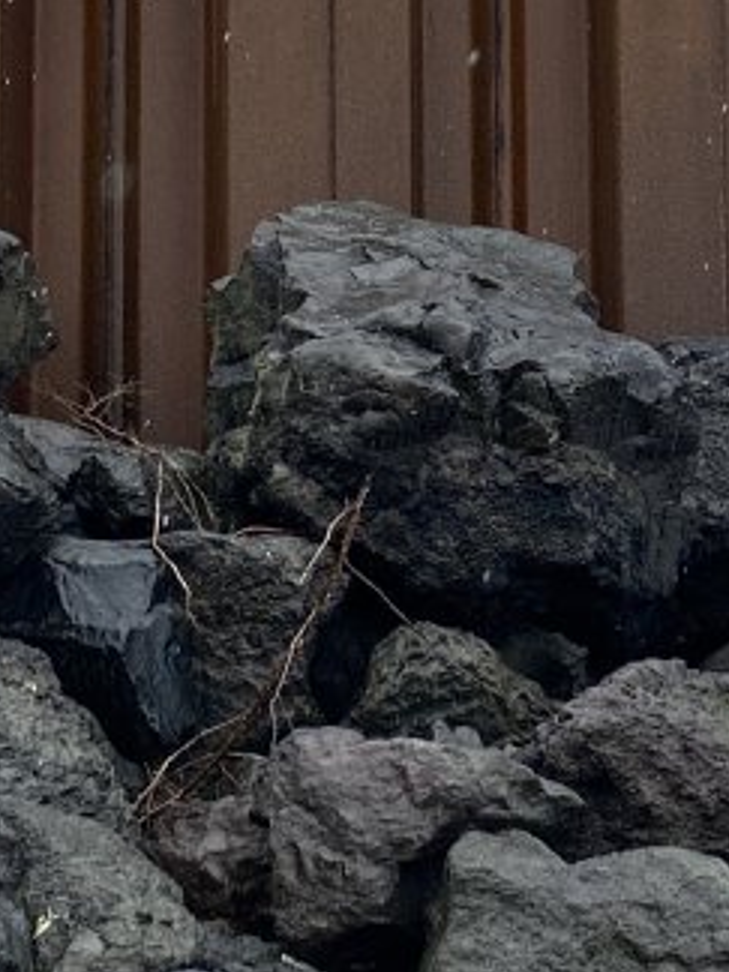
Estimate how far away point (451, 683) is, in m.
5.223
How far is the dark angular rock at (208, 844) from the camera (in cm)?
486.3
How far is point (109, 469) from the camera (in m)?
5.707
